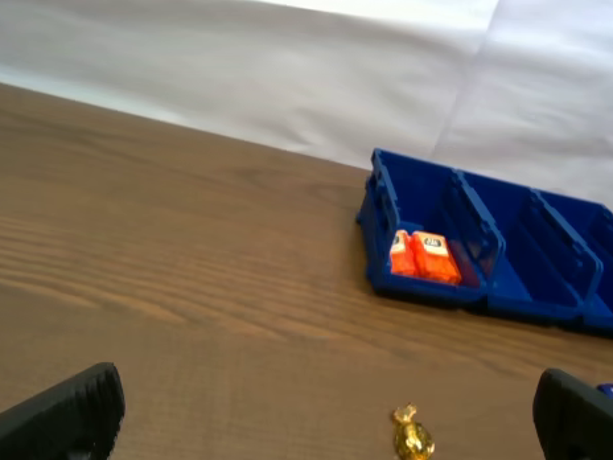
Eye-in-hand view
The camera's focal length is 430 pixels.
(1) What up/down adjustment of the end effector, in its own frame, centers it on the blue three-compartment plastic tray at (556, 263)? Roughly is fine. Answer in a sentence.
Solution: In the gripper's own frame, the vertical correction needed to align with the blue three-compartment plastic tray at (556, 263) is 14 cm down.
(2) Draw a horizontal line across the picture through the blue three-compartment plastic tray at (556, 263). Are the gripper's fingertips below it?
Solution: Yes.
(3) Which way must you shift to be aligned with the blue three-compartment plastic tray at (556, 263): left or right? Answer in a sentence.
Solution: The blue three-compartment plastic tray at (556, 263) is positioned to the gripper's right.
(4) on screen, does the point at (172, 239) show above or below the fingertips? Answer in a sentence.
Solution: The point at (172, 239) appears above the fingertips in the picture.
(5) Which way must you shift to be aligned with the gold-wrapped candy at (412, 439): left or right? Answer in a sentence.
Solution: The gold-wrapped candy at (412, 439) is positioned to the gripper's right.
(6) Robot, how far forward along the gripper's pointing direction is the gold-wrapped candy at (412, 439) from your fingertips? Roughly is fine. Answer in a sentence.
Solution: The remaining forward travel before the fingers are even with the gold-wrapped candy at (412, 439) is 12 cm.
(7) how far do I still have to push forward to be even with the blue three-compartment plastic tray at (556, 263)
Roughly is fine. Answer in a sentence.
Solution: The blue three-compartment plastic tray at (556, 263) lies ahead of the gripper tips, along the gripper axis, by 31 cm.
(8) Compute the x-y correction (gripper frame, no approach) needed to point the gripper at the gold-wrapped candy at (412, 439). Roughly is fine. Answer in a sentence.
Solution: The sideways and vertical offset from the gripper's axis to the gold-wrapped candy at (412, 439) is 5 cm right and 16 cm down.
